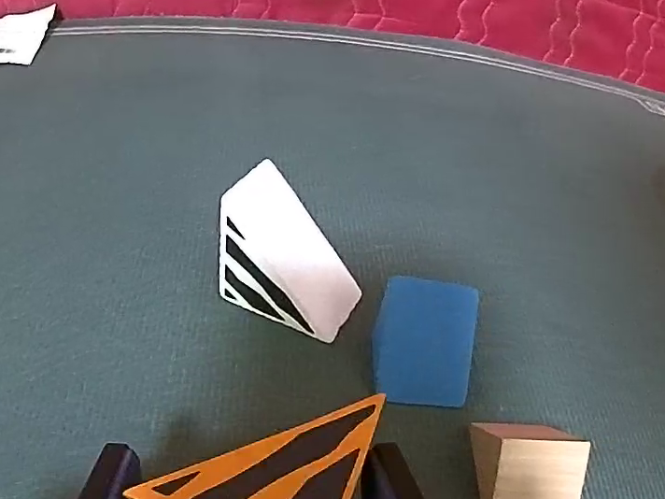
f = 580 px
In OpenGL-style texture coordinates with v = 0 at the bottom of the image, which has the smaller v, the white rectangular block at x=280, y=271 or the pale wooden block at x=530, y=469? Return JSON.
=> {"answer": "the pale wooden block"}
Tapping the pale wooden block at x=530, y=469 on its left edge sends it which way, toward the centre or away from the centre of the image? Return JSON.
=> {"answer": "away from the centre"}
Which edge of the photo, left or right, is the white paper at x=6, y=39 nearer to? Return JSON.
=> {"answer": "left"}
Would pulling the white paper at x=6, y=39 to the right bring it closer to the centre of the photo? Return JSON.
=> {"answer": "yes"}
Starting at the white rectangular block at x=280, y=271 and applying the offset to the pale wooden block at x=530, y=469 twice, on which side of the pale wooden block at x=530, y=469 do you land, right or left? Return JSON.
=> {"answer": "right"}
